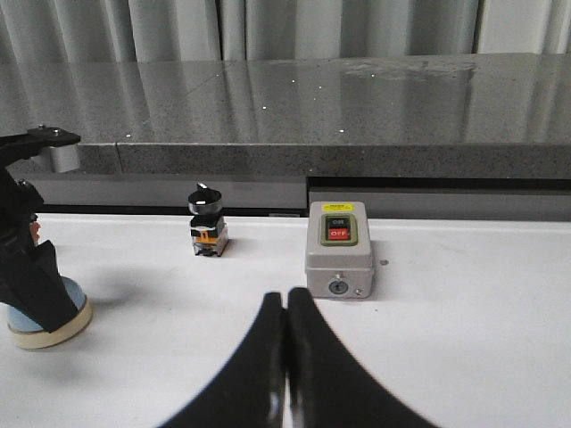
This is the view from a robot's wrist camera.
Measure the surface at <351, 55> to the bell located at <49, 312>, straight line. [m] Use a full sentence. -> The actual distance between the surface at <351, 55> and the bell located at <49, 312> is close to 0.955 meters.
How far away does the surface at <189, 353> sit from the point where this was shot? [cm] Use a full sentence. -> From the lens, the surface at <189, 353> is about 34.8 centimeters away.
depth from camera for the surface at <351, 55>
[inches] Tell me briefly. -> The surface at <351, 55> sits 43.3 inches from the camera.
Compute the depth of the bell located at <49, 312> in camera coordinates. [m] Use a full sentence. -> Measured from the camera, the bell located at <49, 312> is 0.334 meters away.
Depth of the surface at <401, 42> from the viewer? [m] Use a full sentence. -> In camera coordinates, the surface at <401, 42> has a depth of 1.048 meters.
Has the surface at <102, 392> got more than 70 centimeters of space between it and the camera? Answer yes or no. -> No.
